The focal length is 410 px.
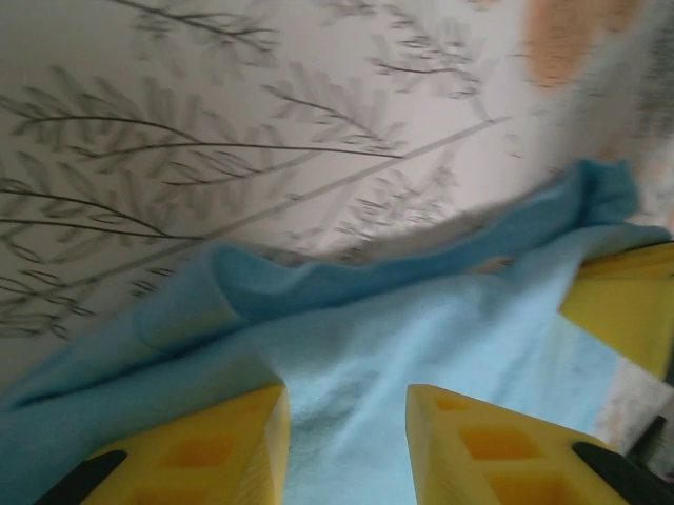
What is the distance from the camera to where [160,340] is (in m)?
0.080

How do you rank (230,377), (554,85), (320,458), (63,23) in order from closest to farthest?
(63,23) < (230,377) < (320,458) < (554,85)

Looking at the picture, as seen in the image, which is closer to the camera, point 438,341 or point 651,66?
point 438,341

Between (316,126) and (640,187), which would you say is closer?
(316,126)

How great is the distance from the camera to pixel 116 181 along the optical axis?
7.2 centimetres

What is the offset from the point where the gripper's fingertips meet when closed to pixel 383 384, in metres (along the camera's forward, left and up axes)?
(0.022, -0.010, -0.003)

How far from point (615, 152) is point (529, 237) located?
0.075 metres

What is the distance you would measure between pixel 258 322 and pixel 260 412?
2.3cm

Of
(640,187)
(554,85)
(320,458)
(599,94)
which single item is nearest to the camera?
(320,458)

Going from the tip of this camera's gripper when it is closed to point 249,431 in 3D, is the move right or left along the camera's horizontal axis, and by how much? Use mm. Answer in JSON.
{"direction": "left", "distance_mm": 17}

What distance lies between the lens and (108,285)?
77 mm

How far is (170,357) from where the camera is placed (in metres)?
0.083

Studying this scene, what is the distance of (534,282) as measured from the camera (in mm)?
145

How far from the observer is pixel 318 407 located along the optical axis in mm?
106

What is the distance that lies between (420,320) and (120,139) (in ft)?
0.279

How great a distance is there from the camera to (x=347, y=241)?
0.109 metres

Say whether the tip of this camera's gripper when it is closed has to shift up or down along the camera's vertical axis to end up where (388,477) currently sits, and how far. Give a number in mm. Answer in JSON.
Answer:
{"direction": "down", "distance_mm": 38}

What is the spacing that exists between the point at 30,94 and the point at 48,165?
0.011m

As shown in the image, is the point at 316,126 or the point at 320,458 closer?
the point at 316,126

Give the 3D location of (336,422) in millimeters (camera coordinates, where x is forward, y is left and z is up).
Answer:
(111, 1, -46)

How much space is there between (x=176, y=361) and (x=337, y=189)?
0.053 meters

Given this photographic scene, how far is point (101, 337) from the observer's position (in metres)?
0.077

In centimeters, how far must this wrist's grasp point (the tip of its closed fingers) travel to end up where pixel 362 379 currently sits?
1.7

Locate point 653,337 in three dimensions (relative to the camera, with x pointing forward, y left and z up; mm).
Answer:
(135, -104, -28)

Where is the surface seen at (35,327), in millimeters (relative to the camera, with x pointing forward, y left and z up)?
(72, 54, -13)

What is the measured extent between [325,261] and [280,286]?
0.054 ft

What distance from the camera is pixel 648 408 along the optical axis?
441 mm
